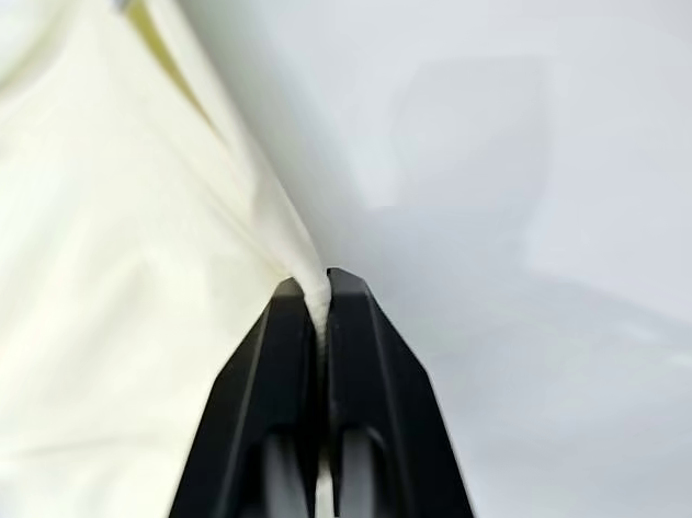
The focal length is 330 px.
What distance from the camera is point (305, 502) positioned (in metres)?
0.061

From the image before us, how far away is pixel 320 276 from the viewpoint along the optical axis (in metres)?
0.076

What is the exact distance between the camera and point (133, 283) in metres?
0.113

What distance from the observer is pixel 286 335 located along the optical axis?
63 millimetres

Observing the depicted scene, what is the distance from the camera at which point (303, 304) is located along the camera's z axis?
2.68 inches

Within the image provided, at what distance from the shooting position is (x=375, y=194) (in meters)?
0.097

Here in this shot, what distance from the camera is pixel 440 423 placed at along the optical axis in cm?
5.7

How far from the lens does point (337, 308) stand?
0.221 ft
